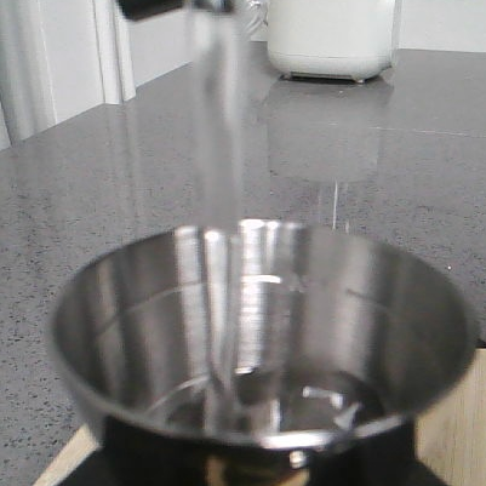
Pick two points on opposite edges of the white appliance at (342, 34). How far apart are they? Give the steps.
True span ~ 20.6 cm
Endpoints: (268, 34), (395, 34)
Apparent span = 395 - 268 = 127 px
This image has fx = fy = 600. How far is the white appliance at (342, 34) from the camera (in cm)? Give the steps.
Distance from the camera = focal length * true span / apparent span = 600 * 20.6 / 127 = 97.3 cm
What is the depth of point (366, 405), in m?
0.121
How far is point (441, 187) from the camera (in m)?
0.589
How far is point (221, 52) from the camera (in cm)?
8.3
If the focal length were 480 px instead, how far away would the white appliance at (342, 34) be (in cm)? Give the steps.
Distance from the camera = focal length * true span / apparent span = 480 * 20.6 / 127 = 77.9 cm
